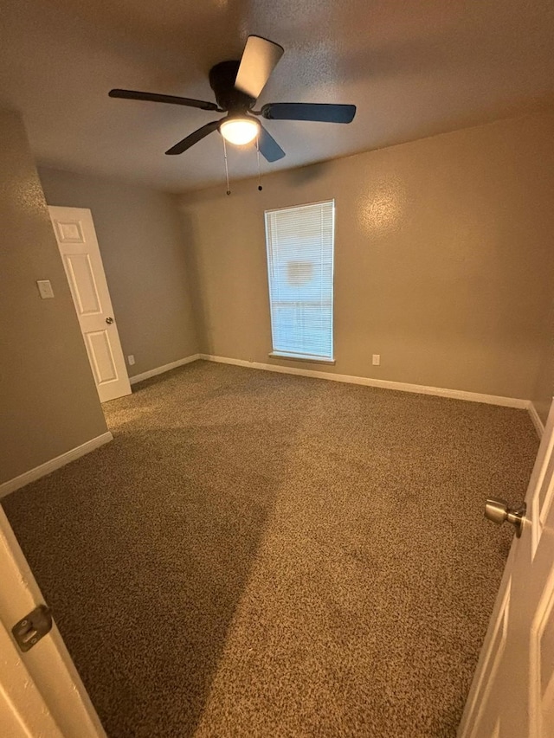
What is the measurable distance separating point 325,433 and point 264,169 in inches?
112

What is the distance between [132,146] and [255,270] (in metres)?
1.75

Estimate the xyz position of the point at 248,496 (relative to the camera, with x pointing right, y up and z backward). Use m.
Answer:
(-0.19, -0.81, -1.91)

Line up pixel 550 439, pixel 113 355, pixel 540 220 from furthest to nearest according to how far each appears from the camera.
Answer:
1. pixel 113 355
2. pixel 540 220
3. pixel 550 439

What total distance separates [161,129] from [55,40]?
905 mm

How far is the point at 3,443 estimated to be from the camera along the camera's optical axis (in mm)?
2045

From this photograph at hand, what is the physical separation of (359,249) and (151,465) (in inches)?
111

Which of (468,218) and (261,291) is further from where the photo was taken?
(261,291)

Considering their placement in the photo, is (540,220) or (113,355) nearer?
(540,220)

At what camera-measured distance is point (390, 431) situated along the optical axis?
8.24 feet

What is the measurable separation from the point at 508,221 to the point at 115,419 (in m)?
3.97

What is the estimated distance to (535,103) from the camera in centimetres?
207

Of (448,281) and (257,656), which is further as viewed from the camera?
(448,281)

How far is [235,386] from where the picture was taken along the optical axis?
3674 millimetres

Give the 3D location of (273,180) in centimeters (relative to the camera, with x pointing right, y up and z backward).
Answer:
(-4, 215, -340)

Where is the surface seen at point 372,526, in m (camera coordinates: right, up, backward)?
(0.52, -0.86, -1.63)

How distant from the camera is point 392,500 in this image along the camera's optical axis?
1.80 meters

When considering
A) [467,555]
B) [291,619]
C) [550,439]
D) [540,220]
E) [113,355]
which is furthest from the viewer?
[113,355]

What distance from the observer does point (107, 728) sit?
95cm

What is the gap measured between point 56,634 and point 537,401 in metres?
3.24

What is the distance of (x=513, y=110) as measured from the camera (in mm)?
2156

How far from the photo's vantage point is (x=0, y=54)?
140cm

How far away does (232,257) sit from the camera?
3967mm
